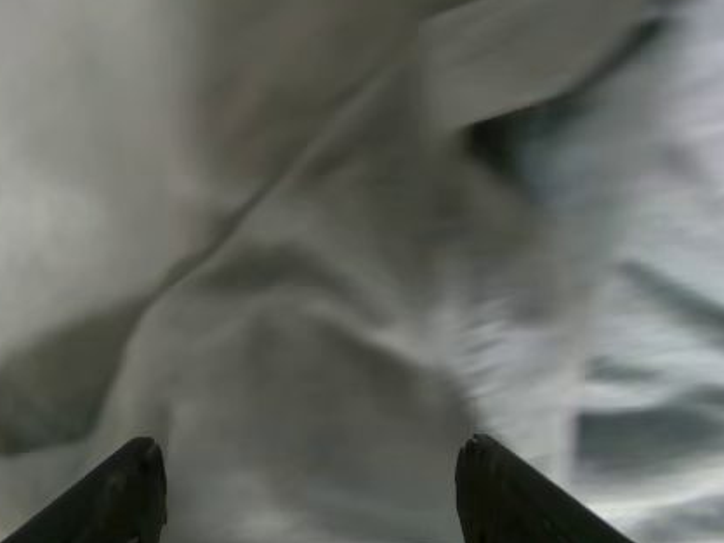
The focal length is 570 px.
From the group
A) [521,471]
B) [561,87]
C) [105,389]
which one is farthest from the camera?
[105,389]

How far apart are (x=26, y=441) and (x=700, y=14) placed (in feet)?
0.630

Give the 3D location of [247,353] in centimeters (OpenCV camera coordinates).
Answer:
(-2.9, 2.0, 13.8)

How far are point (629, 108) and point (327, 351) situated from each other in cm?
8.5

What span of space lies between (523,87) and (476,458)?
0.078 metres

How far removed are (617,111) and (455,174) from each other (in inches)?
1.40

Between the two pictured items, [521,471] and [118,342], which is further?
[118,342]

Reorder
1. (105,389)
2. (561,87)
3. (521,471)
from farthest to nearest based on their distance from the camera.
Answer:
(105,389)
(561,87)
(521,471)

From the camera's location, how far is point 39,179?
13.0 centimetres

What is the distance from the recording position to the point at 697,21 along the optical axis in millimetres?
119

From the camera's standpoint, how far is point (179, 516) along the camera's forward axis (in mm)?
150

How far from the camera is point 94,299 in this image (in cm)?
13.8

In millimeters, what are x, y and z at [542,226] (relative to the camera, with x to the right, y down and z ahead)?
(40, -10, 130)

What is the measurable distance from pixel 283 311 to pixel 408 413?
0.132 ft

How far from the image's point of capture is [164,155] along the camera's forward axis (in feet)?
0.421

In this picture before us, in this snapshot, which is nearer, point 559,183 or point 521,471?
point 521,471

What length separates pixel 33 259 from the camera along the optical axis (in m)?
0.136

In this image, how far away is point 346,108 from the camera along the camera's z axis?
125 millimetres

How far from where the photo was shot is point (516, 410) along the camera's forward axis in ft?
0.464

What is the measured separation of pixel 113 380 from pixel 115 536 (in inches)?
3.15

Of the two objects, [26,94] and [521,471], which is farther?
[26,94]

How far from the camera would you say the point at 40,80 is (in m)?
0.124

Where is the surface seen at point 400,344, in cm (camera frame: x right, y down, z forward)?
(0.9, 1.7, 13.7)
